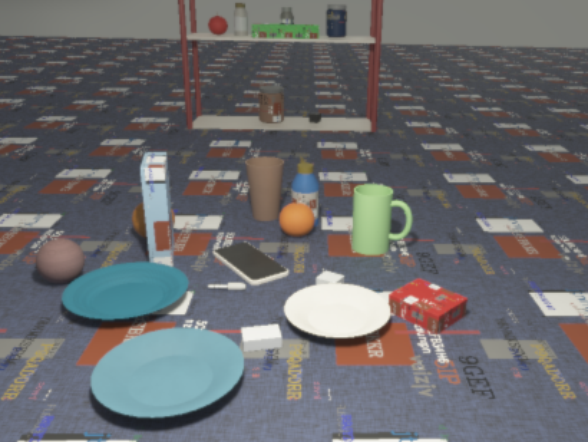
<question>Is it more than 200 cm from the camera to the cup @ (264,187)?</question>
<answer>Nope.</answer>
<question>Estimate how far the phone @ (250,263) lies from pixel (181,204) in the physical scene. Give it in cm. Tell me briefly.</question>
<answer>About 34 cm.</answer>
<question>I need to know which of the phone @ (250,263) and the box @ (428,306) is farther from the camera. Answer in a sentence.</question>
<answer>That's the phone.</answer>
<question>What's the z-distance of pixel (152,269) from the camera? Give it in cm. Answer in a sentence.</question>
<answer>Its depth is about 90 cm.</answer>
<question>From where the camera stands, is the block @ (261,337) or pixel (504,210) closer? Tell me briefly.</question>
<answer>The block @ (261,337).</answer>
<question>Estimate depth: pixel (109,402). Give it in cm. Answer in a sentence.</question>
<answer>Its depth is about 60 cm.</answer>
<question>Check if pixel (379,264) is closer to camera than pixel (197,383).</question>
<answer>Nope.</answer>
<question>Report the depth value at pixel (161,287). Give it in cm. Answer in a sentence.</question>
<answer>The depth is 86 cm.</answer>
